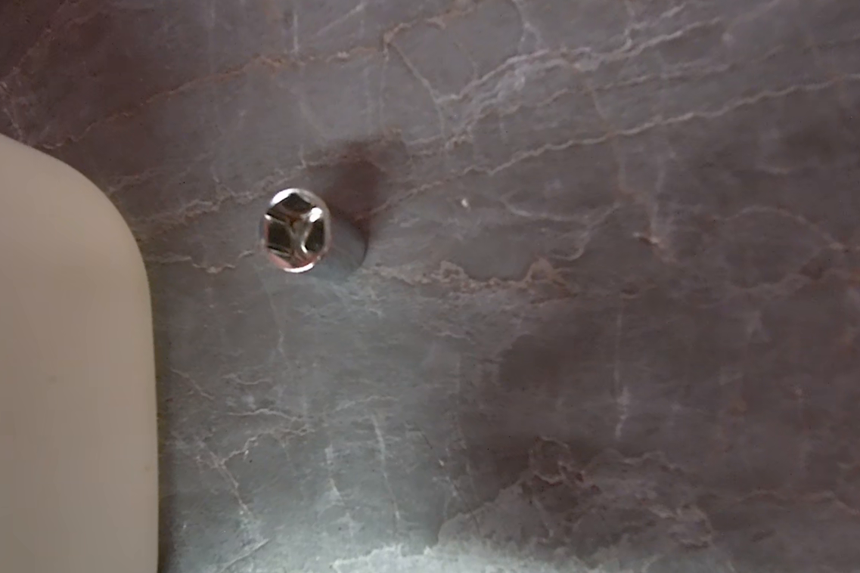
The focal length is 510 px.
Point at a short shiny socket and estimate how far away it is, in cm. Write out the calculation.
Position in the image: (309, 241)
Endpoints: (283, 269), (331, 213)
Size in pixels = √((331 − 283)² + (269 − 213)²) = 74 px
True size ≈ 1.6 cm
Depth = focal length × true size ÷ size in pixels = 510 × 1.6 ÷ 74 = 11.0 cm
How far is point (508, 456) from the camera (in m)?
0.132
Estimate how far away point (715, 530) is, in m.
0.124
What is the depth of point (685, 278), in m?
0.123
